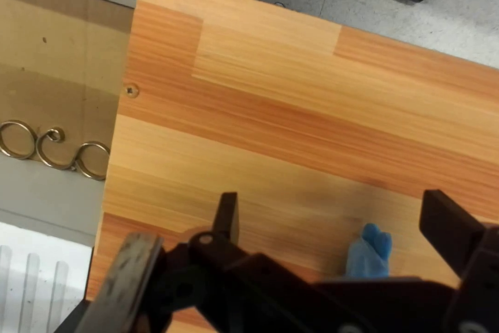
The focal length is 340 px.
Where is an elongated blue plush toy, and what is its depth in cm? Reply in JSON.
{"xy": [369, 250], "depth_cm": 19.1}
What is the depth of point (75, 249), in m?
0.217
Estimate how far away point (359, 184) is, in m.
0.197
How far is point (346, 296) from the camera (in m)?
0.085
